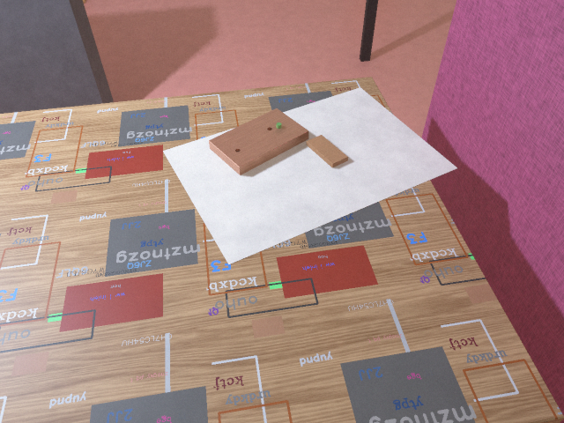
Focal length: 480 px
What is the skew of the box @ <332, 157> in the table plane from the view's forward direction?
34 deg
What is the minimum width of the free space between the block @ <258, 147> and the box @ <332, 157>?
0.012 meters
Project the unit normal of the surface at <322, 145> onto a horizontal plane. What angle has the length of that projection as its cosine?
90 deg
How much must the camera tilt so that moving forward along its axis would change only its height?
43 deg
